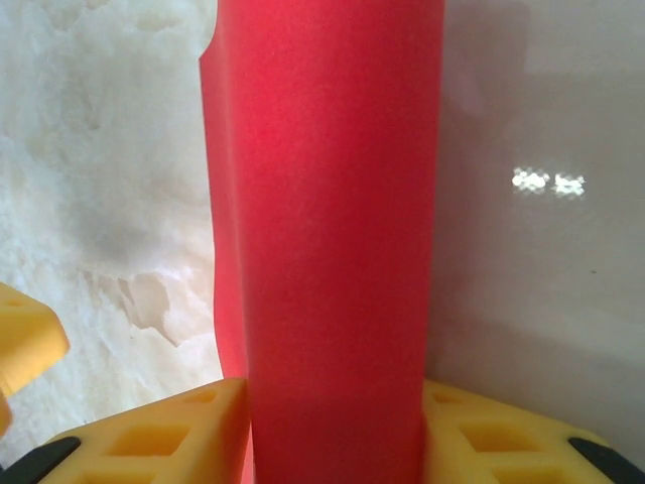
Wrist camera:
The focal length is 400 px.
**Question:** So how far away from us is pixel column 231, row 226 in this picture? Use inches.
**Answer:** It's 4.5 in away.

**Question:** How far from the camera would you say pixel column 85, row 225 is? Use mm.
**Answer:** Somewhere near 184 mm.

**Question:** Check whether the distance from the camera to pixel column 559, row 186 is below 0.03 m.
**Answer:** No

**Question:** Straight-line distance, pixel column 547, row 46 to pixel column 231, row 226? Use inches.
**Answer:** roughly 3.4 in

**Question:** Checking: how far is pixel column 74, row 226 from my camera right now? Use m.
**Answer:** That's 0.191 m.

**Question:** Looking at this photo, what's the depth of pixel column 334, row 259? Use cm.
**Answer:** Its depth is about 6.1 cm.

